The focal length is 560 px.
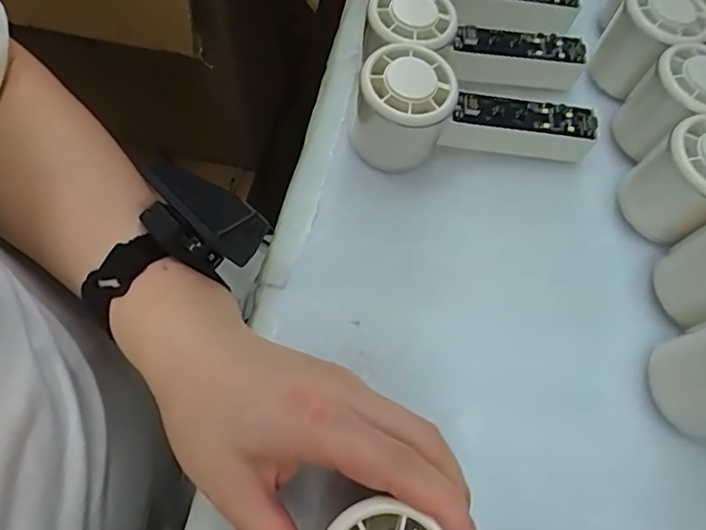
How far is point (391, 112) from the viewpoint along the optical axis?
12.10 inches

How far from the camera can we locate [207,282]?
0.29m

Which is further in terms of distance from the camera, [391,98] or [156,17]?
[156,17]

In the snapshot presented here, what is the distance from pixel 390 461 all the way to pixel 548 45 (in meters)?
0.30

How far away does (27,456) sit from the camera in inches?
9.40

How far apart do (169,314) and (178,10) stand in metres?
0.33

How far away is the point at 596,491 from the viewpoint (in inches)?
10.87

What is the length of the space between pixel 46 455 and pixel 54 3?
44.9 centimetres

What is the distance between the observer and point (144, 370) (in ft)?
0.86

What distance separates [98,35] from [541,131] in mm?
422

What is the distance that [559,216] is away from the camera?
0.35 m

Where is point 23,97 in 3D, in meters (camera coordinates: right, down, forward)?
(-0.188, -0.095, 0.318)

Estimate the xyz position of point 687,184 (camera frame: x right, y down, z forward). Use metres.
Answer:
(0.182, -0.044, 0.304)

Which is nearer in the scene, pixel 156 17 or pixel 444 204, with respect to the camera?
pixel 444 204

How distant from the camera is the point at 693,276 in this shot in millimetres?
295

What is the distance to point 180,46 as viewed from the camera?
49.6 cm

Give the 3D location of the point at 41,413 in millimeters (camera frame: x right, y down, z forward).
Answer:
(-139, 66, 249)

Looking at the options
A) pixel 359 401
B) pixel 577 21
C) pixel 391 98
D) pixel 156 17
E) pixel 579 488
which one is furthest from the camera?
pixel 156 17

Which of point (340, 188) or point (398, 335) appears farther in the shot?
point (340, 188)

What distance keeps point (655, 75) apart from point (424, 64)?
14.1 centimetres

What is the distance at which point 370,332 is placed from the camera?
0.31 meters

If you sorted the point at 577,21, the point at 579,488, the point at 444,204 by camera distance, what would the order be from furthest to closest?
the point at 577,21
the point at 444,204
the point at 579,488

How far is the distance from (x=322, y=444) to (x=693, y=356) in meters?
0.19
